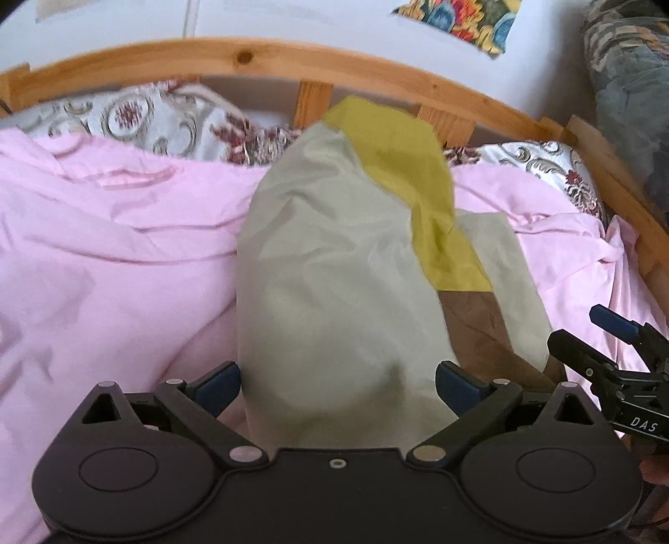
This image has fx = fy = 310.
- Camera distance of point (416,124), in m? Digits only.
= 0.222
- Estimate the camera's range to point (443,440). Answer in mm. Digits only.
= 64
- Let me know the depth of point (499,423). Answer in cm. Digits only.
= 7.1
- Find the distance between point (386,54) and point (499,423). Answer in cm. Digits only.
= 53.8
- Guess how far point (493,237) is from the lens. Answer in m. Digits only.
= 0.288
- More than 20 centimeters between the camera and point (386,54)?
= Yes.
